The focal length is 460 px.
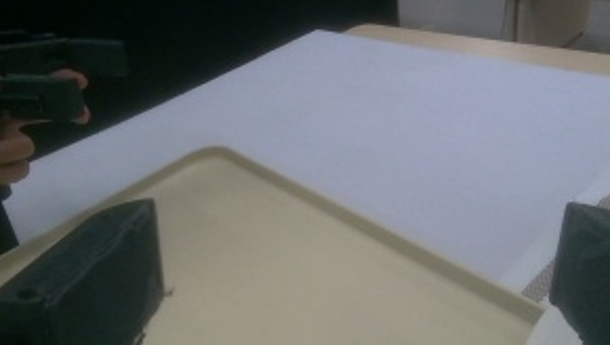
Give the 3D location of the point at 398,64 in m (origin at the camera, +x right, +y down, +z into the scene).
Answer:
(0.116, -0.134, 0.571)

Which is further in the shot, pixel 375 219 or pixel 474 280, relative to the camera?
pixel 375 219

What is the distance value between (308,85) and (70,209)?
30.1 cm

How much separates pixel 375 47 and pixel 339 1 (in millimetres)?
673

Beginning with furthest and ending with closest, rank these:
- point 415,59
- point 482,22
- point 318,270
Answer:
point 482,22 → point 415,59 → point 318,270

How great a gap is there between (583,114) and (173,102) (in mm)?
480

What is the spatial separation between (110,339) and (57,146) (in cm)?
59.2

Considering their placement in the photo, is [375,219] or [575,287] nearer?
[575,287]

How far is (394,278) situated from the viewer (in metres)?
0.284

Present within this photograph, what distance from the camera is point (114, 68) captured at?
1.130 feet

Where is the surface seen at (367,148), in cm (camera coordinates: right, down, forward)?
(5.8, -2.2, 42.6)

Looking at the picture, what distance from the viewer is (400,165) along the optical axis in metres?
0.391

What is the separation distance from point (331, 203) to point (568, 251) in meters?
0.264

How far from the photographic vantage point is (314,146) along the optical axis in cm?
44.8

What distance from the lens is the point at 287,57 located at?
667mm

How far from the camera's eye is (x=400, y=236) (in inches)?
11.80

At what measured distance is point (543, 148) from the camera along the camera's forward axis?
36.8 centimetres

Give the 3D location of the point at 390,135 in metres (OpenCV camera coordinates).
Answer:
(0.081, -0.035, 0.435)

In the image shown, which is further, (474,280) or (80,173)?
(80,173)

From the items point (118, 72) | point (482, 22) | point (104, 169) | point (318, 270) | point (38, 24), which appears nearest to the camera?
point (318, 270)

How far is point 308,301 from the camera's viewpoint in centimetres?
28.4

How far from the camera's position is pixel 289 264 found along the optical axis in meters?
0.316

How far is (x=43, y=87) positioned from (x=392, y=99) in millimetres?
338
